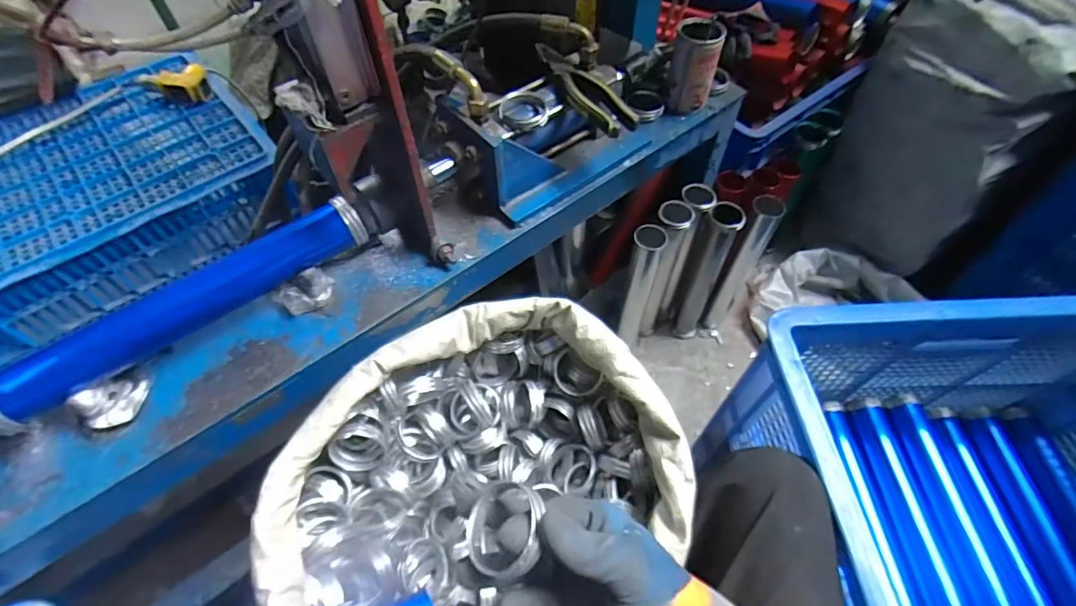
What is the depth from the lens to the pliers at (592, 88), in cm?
62.7
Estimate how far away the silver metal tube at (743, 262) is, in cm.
100.5
